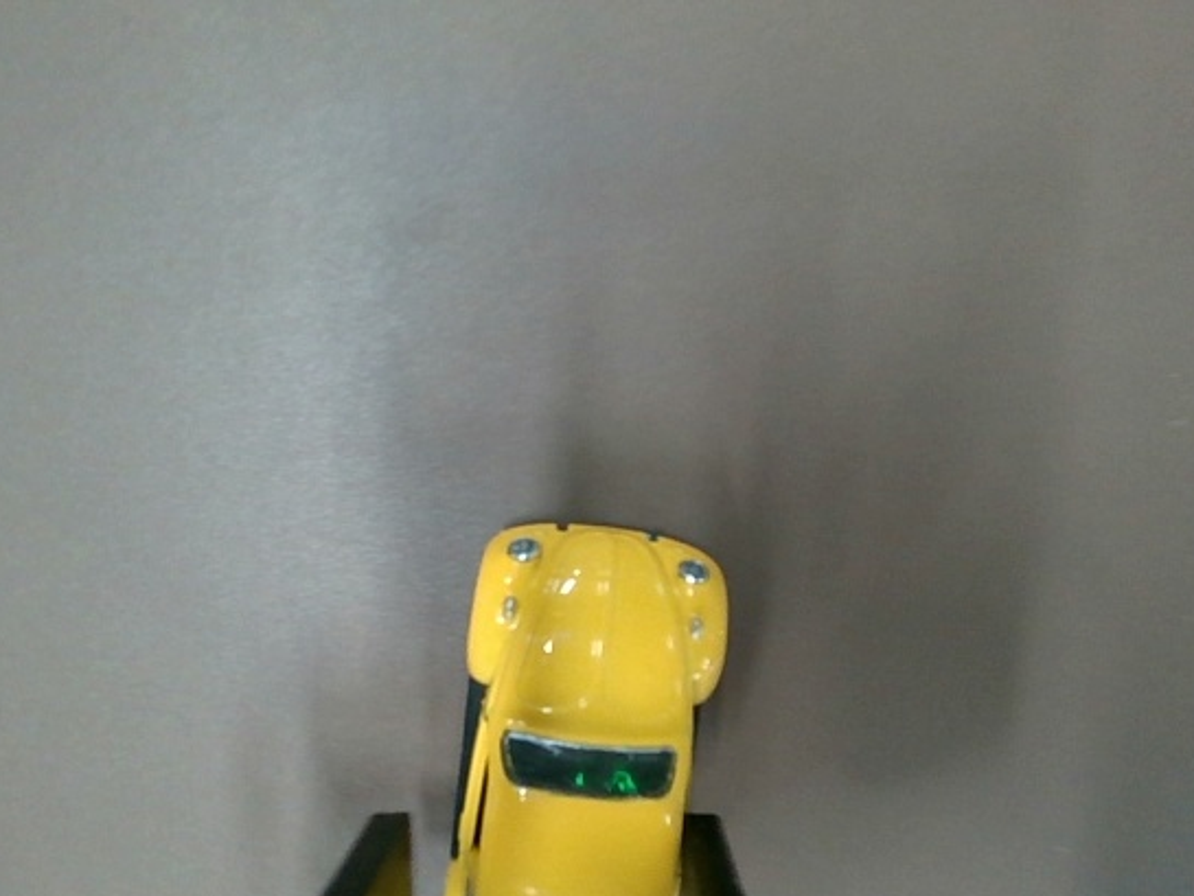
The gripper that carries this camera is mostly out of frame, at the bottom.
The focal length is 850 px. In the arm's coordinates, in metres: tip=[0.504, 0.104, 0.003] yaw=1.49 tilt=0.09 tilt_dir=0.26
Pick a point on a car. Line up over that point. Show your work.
Car: pixel (575, 724)
Going straight down, the gripper lands at: (540, 856)
Offset right in the picture ≈ 0.007 m
Offset up in the picture ≈ 0.036 m
Picture right, in the arm's axes = (cos(yaw), sin(yaw)) = (cos(1.49), sin(1.49)) = (0.081, 0.997)
Picture up, in the arm's axes = (-sin(yaw), cos(yaw)) = (-0.997, 0.081)
Move = offset right × picture right + offset up × picture up = 0.007 × (0.081, 0.997) + 0.036 × (-0.997, 0.081) = (-0.035, 0.010) m
New position = tip + move = (0.504, 0.104) + (-0.035, 0.010) = (0.469, 0.114) m
Distance to move = √((-0.035)² + 0.010²) = 0.036 m
Lined up before moving (within 0.02 m)? 0.036 ≥ 0.02, so no
